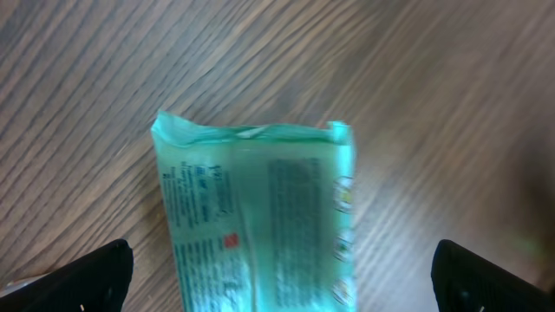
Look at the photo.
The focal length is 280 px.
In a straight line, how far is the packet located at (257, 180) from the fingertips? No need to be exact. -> Around 3 cm.
